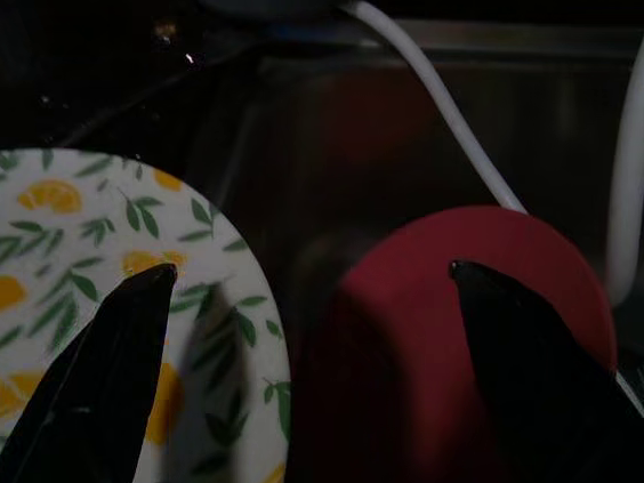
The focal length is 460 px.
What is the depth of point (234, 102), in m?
0.248
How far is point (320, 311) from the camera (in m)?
0.327
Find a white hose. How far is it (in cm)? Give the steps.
Pixel: (365, 11)
Edge pixels: (359, 1), (522, 204)
Apparent size = √((522 - 359)² + (204 - 1)²) = 260 px
True size ≈ 17.3 cm
Depth = focal length · true size / apparent size = 460 · 17.3 / 260 = 30.6 cm
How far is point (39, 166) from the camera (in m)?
0.177
